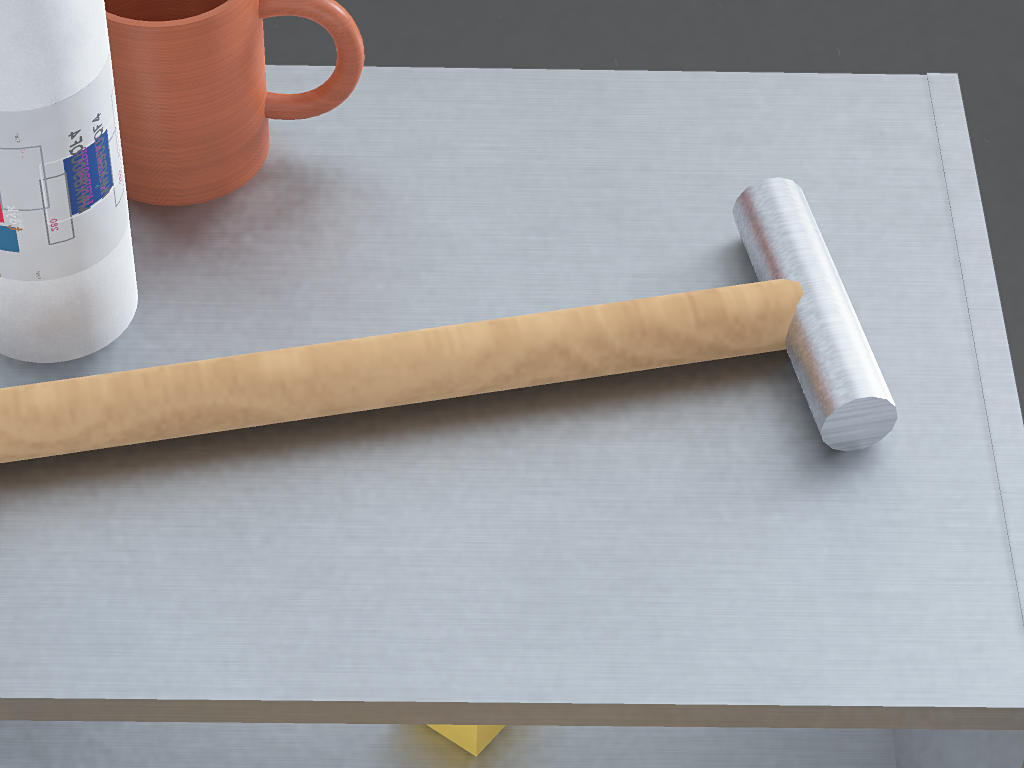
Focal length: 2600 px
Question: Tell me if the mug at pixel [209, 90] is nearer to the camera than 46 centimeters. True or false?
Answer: False.

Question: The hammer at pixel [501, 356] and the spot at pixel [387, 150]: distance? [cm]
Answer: ~13.6 centimeters

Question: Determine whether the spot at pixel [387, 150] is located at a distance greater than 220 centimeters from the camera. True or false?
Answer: False.

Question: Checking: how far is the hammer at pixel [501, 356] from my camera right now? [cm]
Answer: Roughly 88.3 centimeters.

